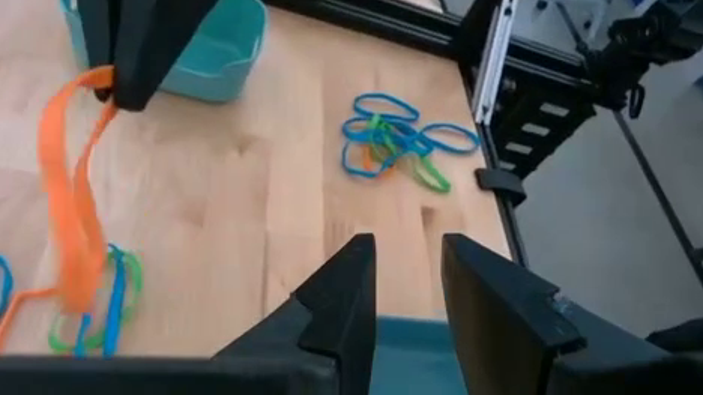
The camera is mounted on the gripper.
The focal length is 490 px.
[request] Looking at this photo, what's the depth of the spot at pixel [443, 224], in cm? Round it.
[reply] 45 cm
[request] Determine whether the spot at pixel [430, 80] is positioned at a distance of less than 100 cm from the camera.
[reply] yes
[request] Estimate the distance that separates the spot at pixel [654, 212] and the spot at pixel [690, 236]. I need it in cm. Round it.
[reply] 19 cm
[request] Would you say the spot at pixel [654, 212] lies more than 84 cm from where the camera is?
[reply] yes
